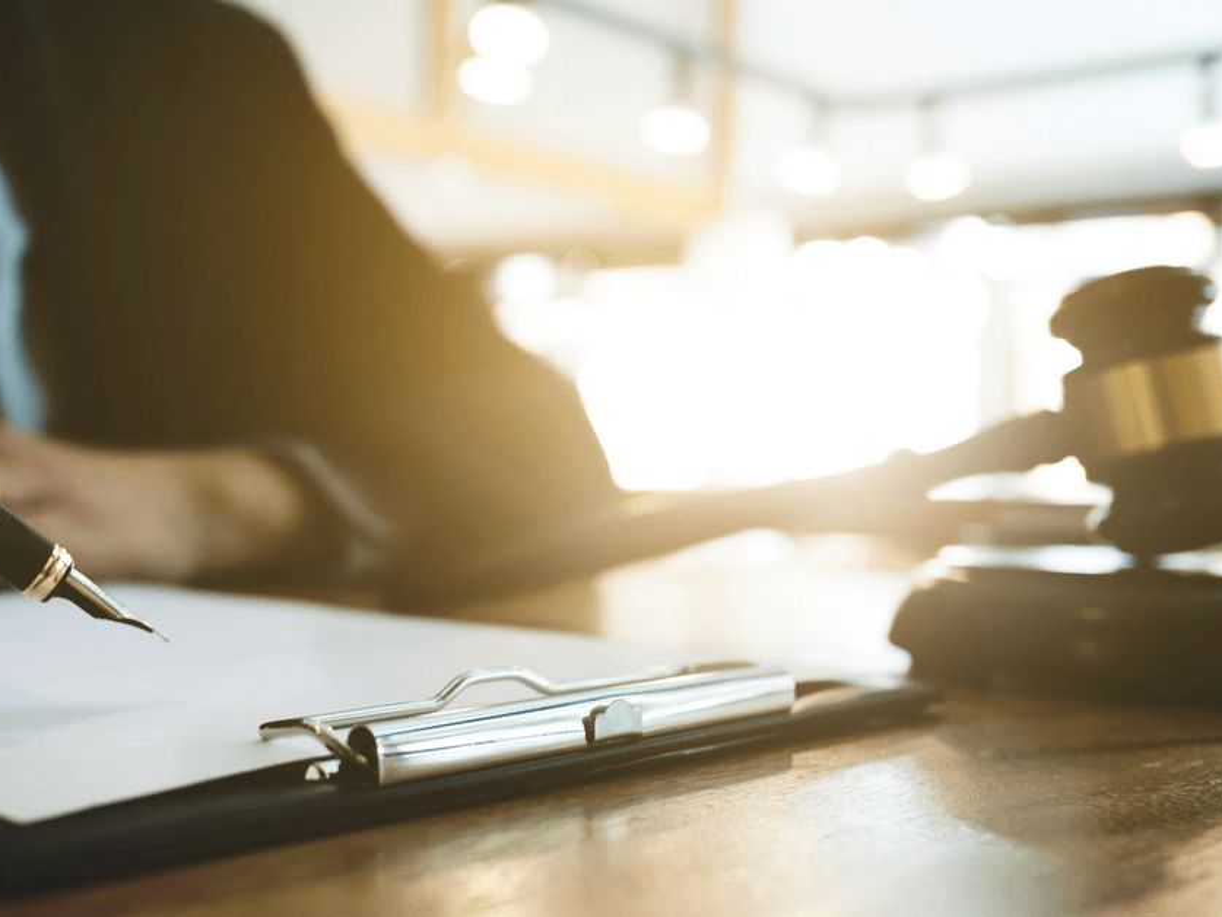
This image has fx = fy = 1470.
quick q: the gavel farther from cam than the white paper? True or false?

true

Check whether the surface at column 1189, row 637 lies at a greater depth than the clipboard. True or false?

true

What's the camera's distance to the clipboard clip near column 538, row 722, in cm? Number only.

26.8

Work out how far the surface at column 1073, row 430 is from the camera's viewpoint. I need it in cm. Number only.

42.6

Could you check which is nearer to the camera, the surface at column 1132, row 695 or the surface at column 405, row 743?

surface at column 405, row 743

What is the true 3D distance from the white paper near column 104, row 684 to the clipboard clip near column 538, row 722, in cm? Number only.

10.8

